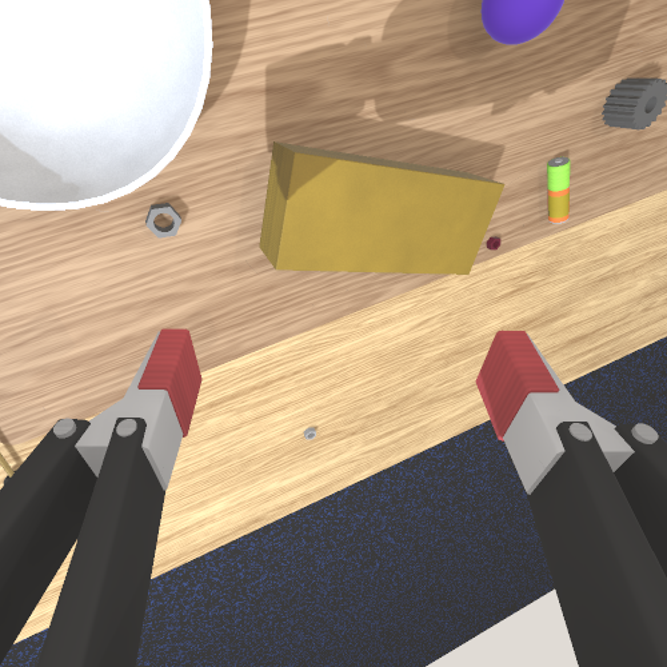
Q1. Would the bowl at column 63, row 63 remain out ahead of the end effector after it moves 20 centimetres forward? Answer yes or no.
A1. No

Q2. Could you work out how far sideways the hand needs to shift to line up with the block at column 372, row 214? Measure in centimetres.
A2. Right 2.5 centimetres

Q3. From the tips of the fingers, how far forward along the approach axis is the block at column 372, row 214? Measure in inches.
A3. 4.6 inches

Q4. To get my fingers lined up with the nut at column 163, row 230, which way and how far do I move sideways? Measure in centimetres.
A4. Left 9.0 centimetres

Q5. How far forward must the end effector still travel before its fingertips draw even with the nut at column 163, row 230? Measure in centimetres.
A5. 10.3 centimetres

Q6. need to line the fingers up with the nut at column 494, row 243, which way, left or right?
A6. Right

